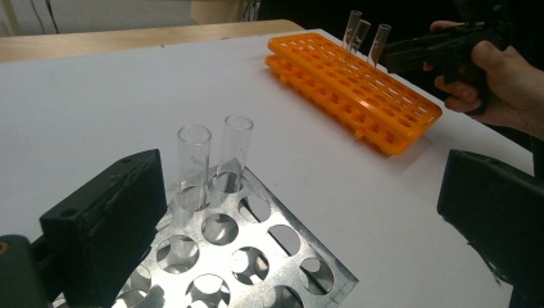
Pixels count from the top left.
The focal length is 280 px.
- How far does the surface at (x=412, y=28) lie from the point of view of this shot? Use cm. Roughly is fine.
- 105 cm.
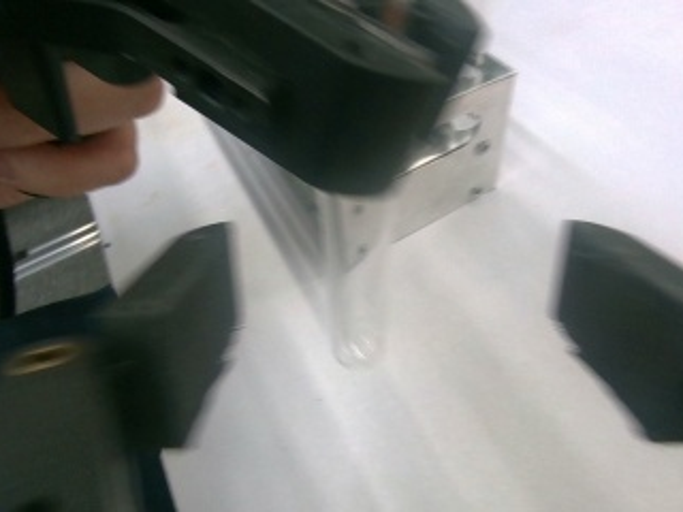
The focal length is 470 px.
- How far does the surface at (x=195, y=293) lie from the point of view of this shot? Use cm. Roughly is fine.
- 8 cm.
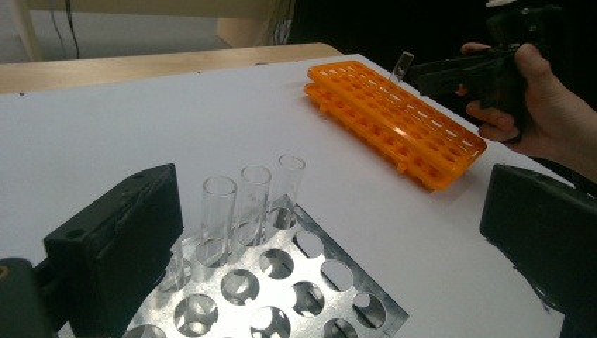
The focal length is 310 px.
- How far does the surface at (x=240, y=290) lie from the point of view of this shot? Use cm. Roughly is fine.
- 15 cm.
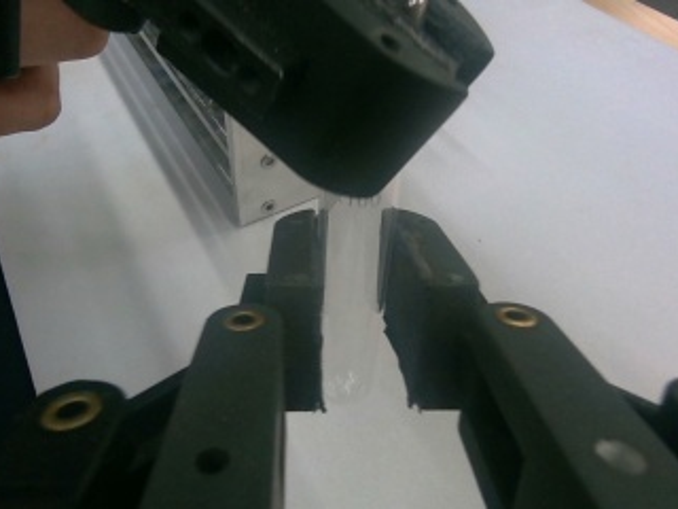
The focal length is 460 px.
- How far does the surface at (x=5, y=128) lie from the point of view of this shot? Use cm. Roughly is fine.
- 12 cm.
